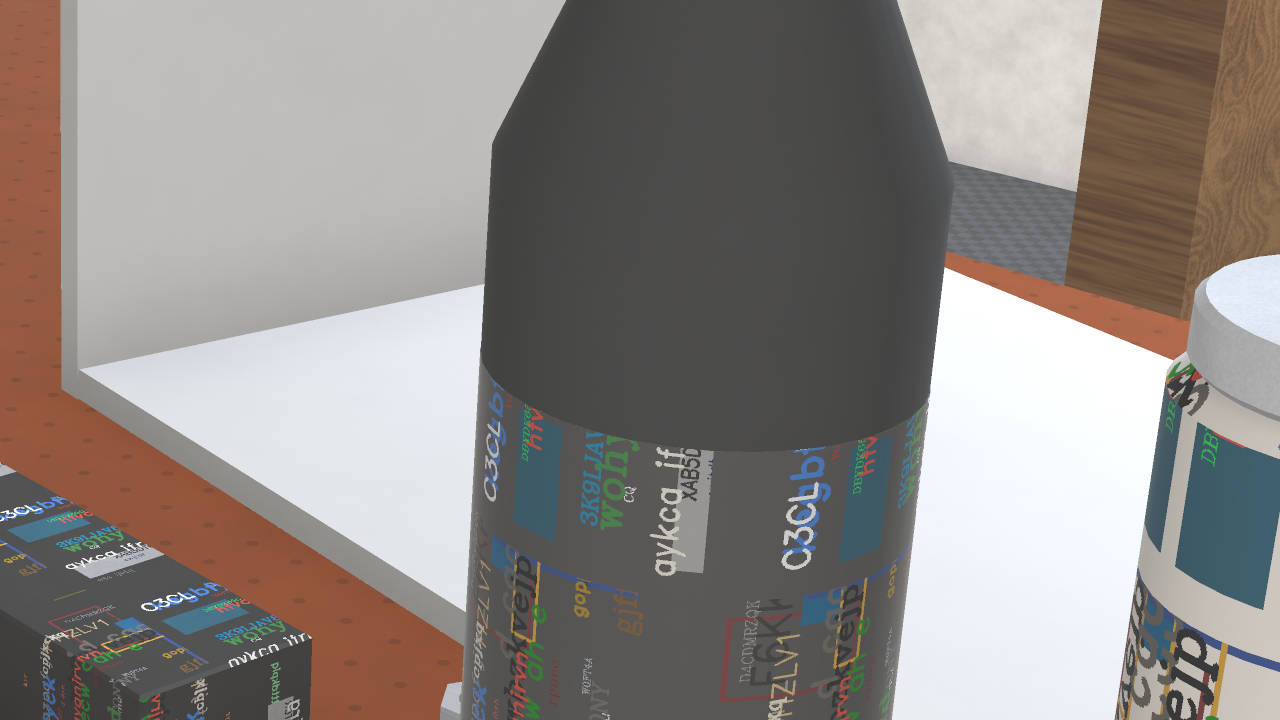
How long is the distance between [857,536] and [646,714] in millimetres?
45

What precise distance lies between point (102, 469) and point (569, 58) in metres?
0.376

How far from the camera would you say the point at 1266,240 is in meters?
1.897

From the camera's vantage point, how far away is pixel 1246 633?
546 mm

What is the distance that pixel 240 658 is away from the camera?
0.596m

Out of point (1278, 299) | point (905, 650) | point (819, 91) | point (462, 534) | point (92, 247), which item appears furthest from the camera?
point (92, 247)

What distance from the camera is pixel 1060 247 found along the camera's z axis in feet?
11.274

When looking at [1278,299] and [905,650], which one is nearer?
[1278,299]

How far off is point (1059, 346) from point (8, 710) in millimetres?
403

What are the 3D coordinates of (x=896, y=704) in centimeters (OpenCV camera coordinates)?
(6.1, 8.2, 66.2)

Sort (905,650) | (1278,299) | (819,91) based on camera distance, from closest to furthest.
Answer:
(819,91)
(1278,299)
(905,650)

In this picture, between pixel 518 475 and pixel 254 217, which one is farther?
pixel 254 217

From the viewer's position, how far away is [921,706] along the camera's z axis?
662 mm

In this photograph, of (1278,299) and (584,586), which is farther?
(1278,299)

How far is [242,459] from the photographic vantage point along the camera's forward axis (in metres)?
0.769

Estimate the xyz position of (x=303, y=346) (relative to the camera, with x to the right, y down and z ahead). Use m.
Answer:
(-0.103, -0.004, 0.851)

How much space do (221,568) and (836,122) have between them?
341 millimetres

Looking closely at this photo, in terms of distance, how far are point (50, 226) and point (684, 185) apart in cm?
58.1

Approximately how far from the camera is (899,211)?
435mm

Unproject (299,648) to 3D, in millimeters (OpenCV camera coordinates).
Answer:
(-74, 63, 607)

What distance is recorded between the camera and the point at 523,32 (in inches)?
35.10

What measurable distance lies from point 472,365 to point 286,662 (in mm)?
251

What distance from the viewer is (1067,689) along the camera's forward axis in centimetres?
67.6
